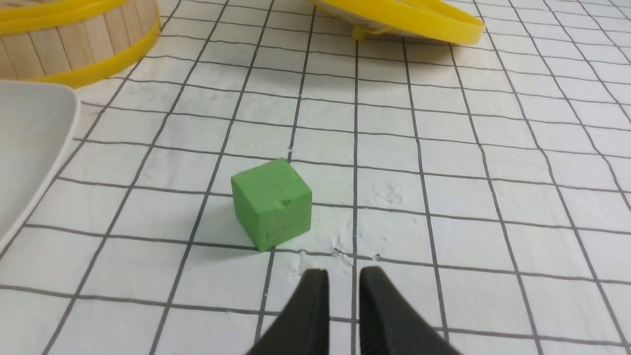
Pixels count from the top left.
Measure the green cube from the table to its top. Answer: 3.6 centimetres
